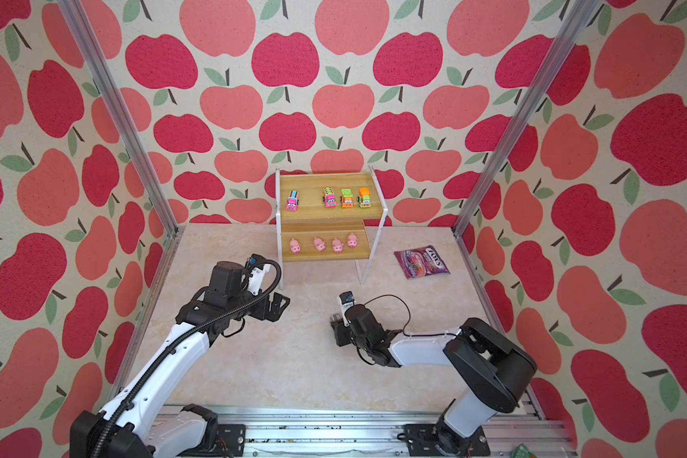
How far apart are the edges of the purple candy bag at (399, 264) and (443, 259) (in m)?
0.164
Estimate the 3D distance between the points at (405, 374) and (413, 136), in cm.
75.0
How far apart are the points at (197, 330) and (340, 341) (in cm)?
44.4
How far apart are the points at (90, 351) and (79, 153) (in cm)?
50.6
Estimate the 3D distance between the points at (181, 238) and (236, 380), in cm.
63.1
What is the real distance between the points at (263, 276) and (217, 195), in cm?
57.6
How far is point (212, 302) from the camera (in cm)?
60.5
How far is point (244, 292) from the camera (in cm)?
69.3
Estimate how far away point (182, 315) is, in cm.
54.7
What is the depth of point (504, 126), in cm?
94.3
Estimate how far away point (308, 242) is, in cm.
96.0
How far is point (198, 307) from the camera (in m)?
0.566
